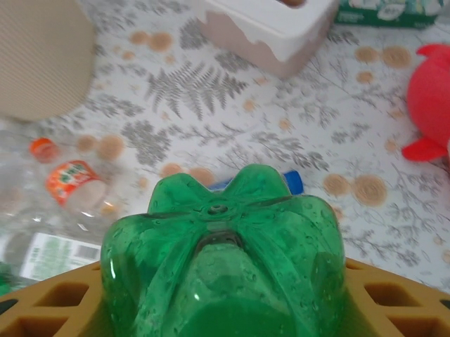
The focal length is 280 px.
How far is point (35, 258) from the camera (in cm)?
32.8
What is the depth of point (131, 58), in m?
0.45
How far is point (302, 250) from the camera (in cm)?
5.8
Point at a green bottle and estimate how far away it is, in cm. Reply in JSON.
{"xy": [241, 261], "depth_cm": 5.4}
